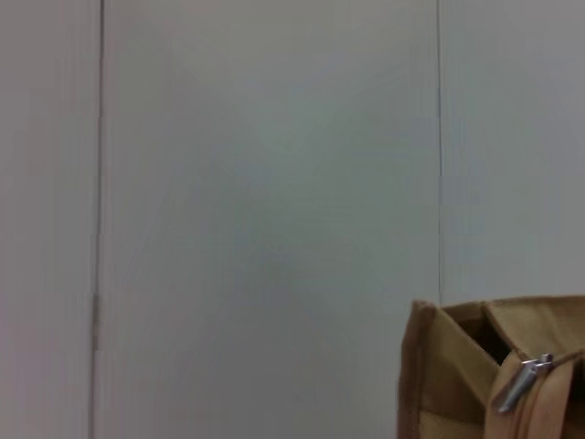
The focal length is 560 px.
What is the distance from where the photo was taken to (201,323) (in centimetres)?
50.3

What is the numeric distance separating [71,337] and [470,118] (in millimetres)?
513

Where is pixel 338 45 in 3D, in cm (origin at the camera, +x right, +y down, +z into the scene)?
(5.2, -17.5, 55.3)

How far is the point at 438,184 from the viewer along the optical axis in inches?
25.65

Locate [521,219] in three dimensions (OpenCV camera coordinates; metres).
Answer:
(0.306, -0.004, 0.731)

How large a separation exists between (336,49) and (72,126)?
0.260 meters

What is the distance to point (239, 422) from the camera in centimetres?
52.5

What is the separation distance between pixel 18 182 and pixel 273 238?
0.723 ft

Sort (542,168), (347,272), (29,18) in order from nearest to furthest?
(29,18) → (347,272) → (542,168)

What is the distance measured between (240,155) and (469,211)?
33.1cm

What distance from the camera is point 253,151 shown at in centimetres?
50.0

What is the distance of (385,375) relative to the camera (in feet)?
1.996

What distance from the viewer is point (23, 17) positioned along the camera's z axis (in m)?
0.435

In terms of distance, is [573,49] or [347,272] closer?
[347,272]

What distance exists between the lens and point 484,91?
0.706 meters

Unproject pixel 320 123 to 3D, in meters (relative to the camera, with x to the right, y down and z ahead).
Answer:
(0.033, -0.096, 0.541)

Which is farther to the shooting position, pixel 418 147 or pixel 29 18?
pixel 418 147

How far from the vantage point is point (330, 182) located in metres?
0.549

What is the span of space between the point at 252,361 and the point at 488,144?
411 millimetres

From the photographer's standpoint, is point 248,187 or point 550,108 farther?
point 550,108

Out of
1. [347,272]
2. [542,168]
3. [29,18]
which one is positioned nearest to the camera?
[29,18]

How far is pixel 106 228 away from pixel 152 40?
0.526 feet

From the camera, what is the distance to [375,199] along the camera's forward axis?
58.7 centimetres
